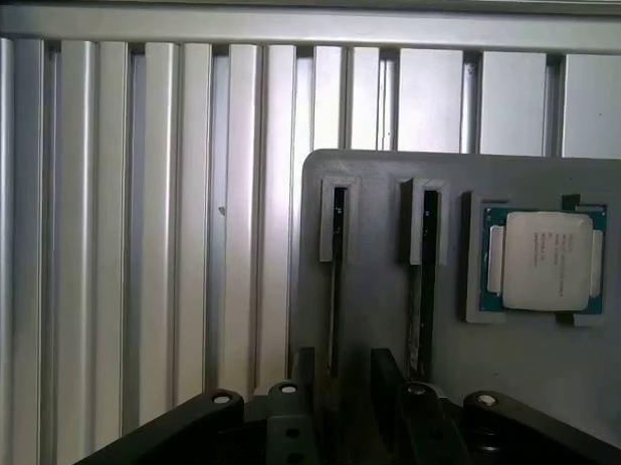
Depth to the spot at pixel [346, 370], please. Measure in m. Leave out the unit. 0.181
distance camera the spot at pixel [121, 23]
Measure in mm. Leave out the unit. 193
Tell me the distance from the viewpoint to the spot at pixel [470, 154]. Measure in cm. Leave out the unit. 18.1
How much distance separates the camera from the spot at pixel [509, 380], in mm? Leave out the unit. 180
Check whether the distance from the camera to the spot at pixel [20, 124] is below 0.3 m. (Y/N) Y
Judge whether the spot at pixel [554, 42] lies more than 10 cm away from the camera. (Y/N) Y
